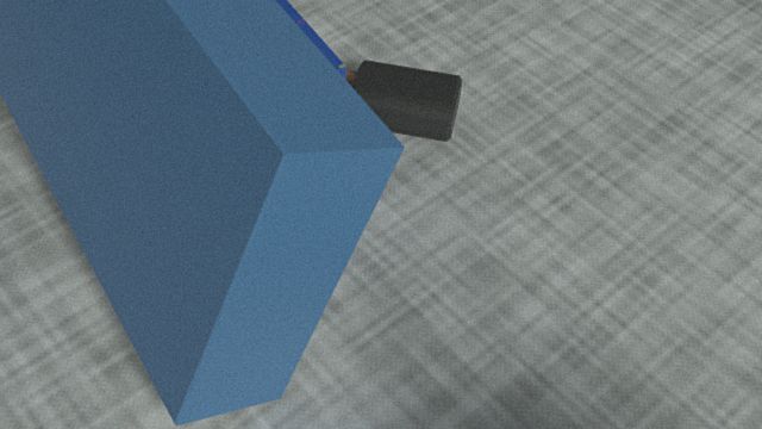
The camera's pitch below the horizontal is 50 degrees.
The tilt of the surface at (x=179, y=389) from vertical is 24 degrees.
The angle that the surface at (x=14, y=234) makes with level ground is 0 degrees.
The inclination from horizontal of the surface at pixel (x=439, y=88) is 0 degrees.
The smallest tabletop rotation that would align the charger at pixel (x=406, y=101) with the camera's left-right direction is 12 degrees.
